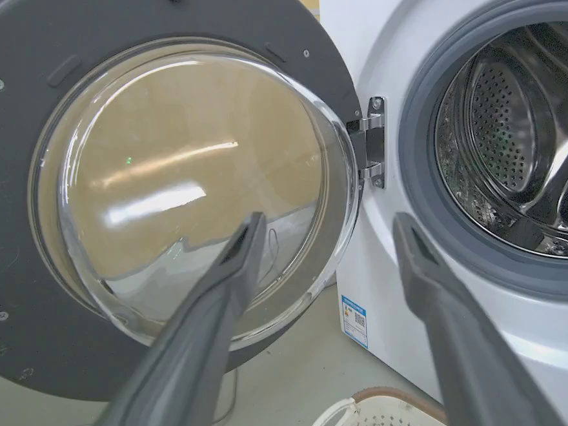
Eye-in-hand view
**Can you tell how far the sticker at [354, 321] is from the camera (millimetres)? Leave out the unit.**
671

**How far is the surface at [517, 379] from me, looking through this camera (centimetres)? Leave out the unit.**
5.4

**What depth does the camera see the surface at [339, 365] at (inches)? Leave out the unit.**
27.2

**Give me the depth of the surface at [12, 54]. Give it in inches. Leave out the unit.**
10.7

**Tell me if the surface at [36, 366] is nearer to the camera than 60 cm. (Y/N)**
Y

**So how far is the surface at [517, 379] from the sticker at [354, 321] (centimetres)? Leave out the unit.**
65.8

